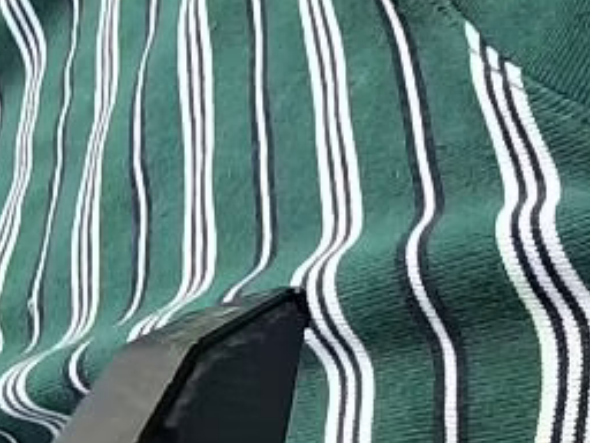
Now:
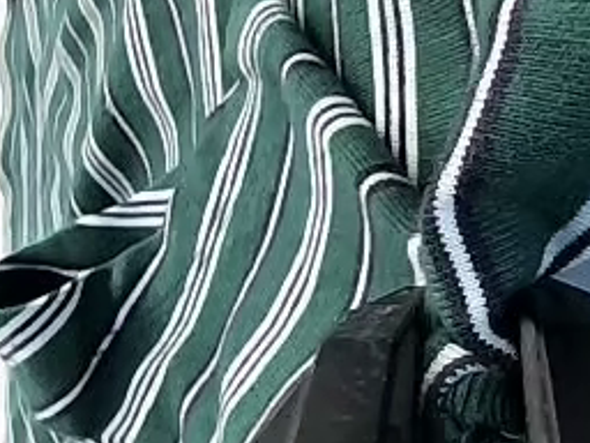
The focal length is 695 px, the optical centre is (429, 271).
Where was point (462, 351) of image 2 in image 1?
moved
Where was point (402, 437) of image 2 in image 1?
on the gripper
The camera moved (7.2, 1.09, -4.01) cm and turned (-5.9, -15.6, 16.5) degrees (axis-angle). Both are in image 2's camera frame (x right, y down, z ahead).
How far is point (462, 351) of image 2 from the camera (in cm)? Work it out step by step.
Same point in image 1: it moved, so can't triangulate
Depth ≈ 8.1 cm
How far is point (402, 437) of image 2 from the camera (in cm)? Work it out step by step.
Same point in image 1: it moves with the camera, so can't triangulate
Depth ≈ 6.7 cm
